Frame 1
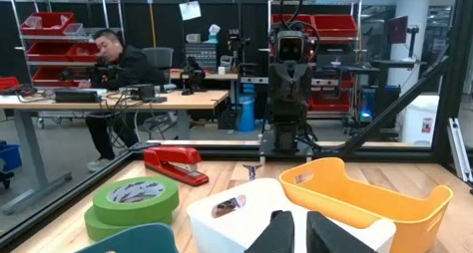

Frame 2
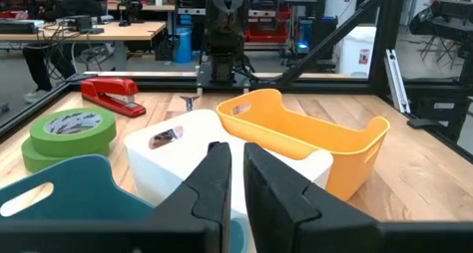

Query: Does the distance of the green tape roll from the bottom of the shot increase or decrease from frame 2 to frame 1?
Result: Decrease.
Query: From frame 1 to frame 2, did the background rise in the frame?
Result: Yes.
